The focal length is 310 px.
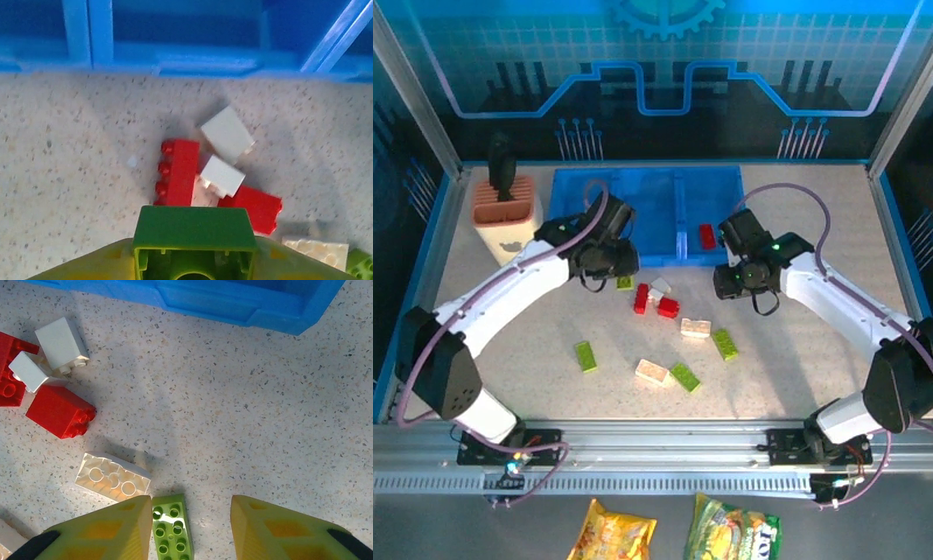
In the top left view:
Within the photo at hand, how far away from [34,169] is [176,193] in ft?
0.354

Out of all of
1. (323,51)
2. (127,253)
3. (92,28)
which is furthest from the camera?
(323,51)

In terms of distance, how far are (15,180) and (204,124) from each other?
0.148 metres

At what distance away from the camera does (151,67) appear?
19.8cm

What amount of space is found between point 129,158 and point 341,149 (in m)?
0.200

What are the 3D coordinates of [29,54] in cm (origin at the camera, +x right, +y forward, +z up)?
(-9.0, 17.9, 4.9)

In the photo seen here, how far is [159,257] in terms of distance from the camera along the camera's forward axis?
77 millimetres

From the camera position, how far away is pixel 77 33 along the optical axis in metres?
0.166

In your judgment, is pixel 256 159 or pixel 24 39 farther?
pixel 256 159

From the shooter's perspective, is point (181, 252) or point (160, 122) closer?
point (181, 252)

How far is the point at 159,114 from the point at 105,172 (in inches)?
2.47

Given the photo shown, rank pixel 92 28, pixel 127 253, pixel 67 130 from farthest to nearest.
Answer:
pixel 67 130, pixel 92 28, pixel 127 253

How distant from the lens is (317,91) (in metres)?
0.290

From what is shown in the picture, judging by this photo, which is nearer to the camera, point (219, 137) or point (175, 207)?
point (175, 207)

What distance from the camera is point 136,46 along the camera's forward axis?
194mm

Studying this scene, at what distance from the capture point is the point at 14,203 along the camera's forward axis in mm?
230

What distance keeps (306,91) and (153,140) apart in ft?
0.489

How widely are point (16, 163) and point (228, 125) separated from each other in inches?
6.41

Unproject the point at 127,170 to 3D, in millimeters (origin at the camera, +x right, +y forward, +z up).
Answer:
(-47, 249, -24)

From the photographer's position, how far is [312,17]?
208 mm

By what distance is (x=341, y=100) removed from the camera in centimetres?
29.7

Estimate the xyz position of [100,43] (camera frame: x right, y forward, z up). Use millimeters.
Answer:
(-48, 175, 54)

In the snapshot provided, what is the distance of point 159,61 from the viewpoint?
0.651ft
